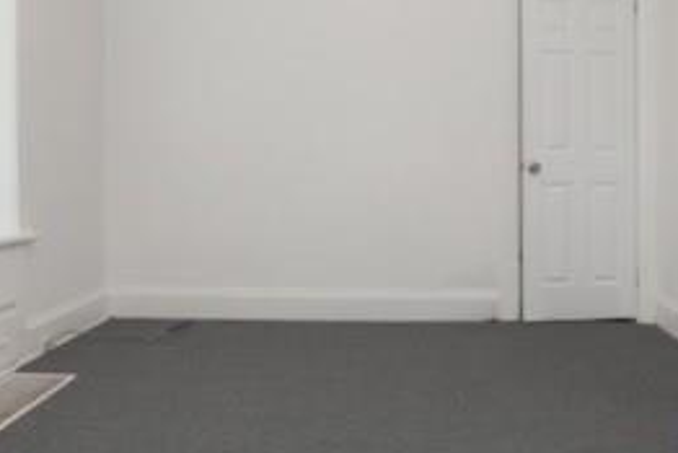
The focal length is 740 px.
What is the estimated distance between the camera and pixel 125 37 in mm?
4647

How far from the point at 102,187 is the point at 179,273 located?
714 millimetres

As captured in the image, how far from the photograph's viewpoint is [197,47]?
4.63 meters

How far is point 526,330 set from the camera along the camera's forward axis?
4.40m

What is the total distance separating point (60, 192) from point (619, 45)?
3412 mm

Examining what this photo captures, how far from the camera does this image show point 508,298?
15.2ft

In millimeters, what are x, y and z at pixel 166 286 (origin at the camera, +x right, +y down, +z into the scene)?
(-1072, 359, 4745)

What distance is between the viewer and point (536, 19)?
14.8ft

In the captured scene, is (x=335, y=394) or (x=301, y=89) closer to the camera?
(x=335, y=394)

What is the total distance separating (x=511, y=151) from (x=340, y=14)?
53.9 inches

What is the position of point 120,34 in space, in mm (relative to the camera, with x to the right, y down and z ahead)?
(-1364, -1211, 4643)

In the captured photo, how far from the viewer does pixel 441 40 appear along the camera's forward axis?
4.55m

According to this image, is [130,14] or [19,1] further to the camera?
[130,14]

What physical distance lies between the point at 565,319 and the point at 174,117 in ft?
9.02

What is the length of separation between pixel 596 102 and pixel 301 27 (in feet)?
6.24

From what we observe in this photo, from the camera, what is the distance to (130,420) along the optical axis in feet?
9.40

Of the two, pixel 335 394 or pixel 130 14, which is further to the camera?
pixel 130 14

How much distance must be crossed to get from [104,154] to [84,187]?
0.38 meters

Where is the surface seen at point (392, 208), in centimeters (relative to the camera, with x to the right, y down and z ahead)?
(34, -13, 465)

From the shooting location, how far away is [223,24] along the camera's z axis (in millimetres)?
4613

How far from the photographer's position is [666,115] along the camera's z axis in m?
4.38
